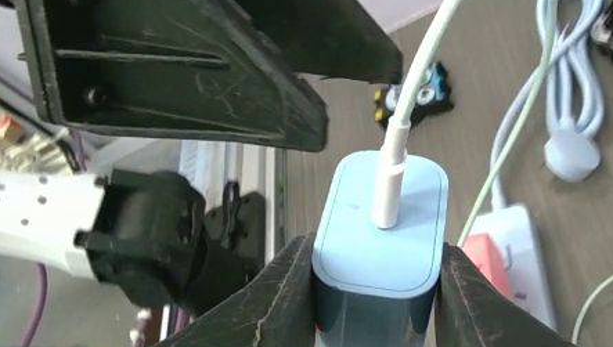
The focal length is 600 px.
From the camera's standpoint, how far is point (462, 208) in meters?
0.452

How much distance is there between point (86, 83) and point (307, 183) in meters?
0.384

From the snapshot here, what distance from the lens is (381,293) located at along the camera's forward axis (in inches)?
4.73

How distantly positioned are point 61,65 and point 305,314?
0.111 meters

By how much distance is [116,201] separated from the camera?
1.478ft

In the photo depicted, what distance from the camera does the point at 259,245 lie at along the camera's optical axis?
0.546 m

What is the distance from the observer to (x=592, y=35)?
421 millimetres

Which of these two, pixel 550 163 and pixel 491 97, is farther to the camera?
pixel 491 97

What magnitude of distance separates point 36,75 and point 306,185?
38.9 cm

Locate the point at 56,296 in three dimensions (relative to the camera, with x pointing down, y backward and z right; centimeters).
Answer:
(13.7, -69.9, -27.3)

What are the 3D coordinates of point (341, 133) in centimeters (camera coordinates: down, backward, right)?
(-3.8, -57.9, 3.5)

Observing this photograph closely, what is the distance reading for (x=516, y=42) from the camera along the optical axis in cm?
50.9

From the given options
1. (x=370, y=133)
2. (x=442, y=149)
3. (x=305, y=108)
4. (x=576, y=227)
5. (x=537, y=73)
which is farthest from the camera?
(x=370, y=133)

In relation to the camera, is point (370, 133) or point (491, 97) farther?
point (370, 133)

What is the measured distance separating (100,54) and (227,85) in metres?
0.039

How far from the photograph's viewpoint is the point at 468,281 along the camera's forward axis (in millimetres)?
110

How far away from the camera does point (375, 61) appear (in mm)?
231

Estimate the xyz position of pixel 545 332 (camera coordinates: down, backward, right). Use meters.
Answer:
(0.024, -0.084, 0.035)

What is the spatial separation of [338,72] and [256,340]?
16.7cm

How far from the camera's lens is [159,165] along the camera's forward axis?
0.726 meters

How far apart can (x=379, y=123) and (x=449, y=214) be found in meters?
0.119

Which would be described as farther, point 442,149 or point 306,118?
point 442,149

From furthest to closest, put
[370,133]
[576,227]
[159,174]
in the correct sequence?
[370,133] > [159,174] > [576,227]
